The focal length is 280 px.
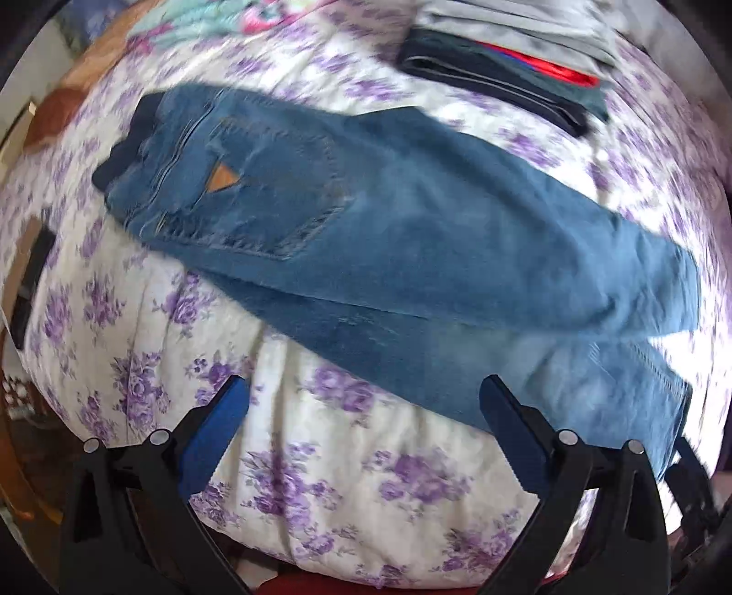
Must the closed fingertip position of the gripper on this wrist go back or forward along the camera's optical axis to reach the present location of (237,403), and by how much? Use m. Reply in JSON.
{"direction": "back", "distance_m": 0.032}

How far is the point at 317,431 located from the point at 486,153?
0.22 m

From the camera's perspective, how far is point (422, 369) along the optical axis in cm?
15.9

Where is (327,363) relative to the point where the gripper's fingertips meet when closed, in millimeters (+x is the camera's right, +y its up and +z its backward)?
(-22, -3, -36)

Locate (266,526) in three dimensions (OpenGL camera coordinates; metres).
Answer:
(-0.067, -0.155, -0.138)

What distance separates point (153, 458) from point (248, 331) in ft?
0.41

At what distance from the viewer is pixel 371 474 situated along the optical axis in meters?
0.15

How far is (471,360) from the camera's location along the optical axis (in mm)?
160

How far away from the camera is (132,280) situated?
6.63 inches

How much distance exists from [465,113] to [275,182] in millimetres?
191

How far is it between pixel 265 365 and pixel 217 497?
0.366 feet

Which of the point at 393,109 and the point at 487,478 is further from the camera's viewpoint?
the point at 393,109

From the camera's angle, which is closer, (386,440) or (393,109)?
(386,440)

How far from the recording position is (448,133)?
17.0 cm

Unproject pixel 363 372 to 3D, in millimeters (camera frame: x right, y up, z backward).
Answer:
(0, -42, -158)

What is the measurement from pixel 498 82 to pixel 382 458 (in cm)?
36.3

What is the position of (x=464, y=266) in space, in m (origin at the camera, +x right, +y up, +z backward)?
(0.064, 0.021, -0.170)

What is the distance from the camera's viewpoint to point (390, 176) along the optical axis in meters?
0.18

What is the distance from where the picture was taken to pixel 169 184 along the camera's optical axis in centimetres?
15.9

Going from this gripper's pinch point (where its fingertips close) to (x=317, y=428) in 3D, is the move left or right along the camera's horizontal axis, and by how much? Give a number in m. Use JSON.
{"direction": "left", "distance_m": 0.028}

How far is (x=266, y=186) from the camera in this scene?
17.4cm

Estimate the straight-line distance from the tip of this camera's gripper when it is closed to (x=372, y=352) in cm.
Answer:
3.0

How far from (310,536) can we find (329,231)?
0.20m

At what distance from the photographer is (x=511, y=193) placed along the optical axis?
0.551 ft
